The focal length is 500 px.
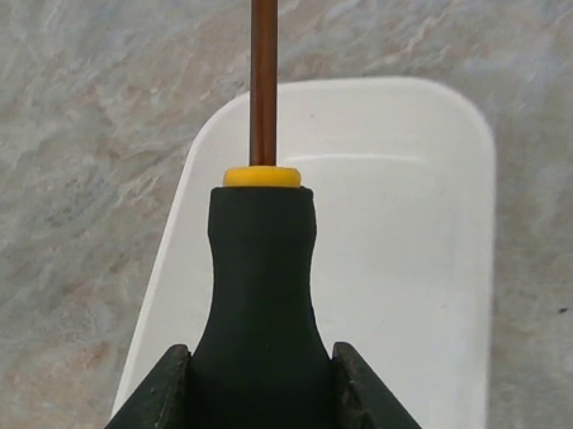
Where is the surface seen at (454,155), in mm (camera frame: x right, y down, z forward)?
(91, -33, 275)

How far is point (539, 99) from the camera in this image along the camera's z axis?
0.997 ft

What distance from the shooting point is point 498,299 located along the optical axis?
26.8 centimetres

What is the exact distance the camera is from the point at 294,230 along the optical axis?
3.22 inches

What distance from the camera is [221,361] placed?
7.9 cm

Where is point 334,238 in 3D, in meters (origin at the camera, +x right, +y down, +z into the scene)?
(0.029, 0.014, 0.307)

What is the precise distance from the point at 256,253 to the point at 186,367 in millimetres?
23

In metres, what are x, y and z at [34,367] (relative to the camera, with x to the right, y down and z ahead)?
(-0.178, 0.109, 0.343)

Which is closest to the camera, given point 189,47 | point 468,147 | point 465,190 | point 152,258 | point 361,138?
point 468,147

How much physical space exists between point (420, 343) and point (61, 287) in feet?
0.845

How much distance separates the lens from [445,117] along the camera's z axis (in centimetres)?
25.9

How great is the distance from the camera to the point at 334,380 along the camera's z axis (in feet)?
0.275

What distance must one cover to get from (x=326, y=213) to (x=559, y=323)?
0.446 feet

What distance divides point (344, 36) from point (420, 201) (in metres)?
0.152

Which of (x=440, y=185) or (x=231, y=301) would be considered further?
(x=440, y=185)

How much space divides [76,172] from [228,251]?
1.217 ft

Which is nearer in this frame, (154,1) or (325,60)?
(325,60)

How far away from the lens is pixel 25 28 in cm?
52.9

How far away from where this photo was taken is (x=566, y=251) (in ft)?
0.875

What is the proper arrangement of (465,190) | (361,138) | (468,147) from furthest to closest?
(361,138), (465,190), (468,147)

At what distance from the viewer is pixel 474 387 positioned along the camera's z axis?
0.198 meters

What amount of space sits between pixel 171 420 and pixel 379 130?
0.249 m

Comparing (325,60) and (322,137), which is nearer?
(322,137)
